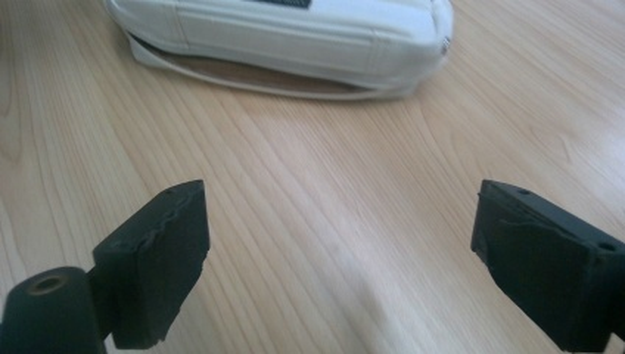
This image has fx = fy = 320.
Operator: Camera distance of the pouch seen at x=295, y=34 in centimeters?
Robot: about 18.2 cm
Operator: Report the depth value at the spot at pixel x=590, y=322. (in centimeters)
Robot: about 6.3 cm
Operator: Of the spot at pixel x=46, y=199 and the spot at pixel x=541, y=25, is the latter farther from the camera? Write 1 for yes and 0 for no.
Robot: 1
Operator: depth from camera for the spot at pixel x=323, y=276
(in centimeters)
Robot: about 16.3 cm
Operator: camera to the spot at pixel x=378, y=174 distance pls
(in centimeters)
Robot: about 19.2 cm
